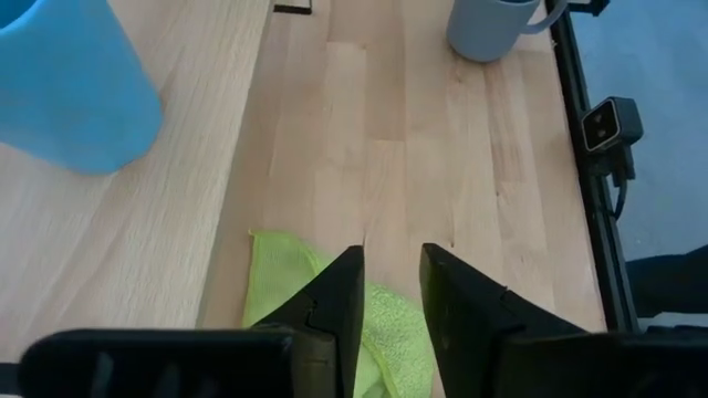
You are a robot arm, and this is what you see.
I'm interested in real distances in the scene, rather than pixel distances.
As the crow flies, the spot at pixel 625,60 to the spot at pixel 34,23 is 187 cm.
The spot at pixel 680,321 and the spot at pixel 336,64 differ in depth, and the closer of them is the spot at pixel 336,64.
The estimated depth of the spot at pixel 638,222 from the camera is 120 cm.
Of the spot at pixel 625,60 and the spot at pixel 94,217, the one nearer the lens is the spot at pixel 94,217.
